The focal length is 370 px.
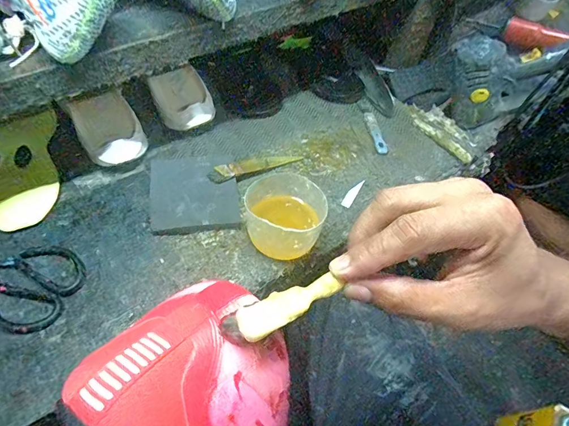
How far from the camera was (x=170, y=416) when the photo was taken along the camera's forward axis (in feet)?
0.44

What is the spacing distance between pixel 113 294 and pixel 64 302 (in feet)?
0.18

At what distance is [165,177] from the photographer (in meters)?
0.53

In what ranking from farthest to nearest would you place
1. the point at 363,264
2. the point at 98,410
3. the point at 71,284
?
the point at 71,284 > the point at 363,264 > the point at 98,410

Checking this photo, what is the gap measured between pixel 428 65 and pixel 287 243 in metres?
0.44

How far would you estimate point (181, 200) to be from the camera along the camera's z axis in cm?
50.3

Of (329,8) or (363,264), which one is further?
(329,8)

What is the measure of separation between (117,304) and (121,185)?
0.18 meters

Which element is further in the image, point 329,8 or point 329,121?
point 329,121

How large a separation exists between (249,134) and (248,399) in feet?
1.59

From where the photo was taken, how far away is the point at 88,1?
0.34m

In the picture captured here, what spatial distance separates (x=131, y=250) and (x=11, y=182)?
213mm

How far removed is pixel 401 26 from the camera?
26.02 inches

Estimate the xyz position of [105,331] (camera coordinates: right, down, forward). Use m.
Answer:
(-0.204, 0.134, 0.423)

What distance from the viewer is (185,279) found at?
1.505ft

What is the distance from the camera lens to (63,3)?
334mm

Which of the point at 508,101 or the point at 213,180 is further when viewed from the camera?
the point at 508,101

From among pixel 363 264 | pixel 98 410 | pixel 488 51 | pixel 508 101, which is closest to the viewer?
pixel 98 410

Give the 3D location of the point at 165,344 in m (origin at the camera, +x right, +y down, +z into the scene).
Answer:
(-0.048, 0.054, 0.151)

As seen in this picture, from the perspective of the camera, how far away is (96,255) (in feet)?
1.55

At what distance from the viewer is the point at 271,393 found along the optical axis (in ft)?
0.56

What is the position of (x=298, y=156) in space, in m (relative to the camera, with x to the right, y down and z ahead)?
(0.021, -0.086, 0.567)

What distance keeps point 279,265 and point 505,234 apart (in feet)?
1.04
